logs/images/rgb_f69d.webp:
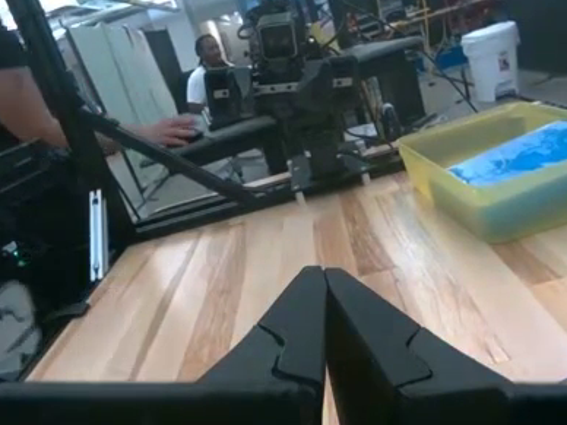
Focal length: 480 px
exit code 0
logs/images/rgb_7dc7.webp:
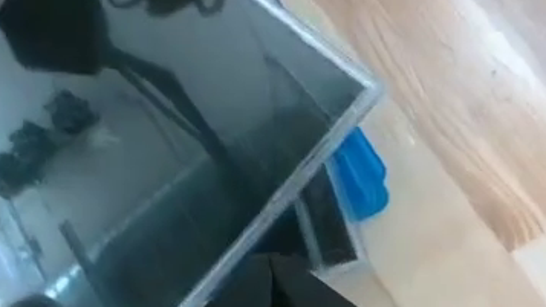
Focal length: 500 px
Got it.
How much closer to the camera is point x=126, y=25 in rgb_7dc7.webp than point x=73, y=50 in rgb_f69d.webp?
383.0 cm.
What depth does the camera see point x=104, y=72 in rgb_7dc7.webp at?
15.7 cm.
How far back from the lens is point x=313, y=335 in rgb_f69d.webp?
7.1 cm.
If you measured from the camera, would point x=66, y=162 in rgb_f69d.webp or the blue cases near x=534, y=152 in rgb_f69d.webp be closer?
The blue cases near x=534, y=152 in rgb_f69d.webp.
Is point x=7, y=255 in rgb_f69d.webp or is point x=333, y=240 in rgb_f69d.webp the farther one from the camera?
Point x=7, y=255 in rgb_f69d.webp.
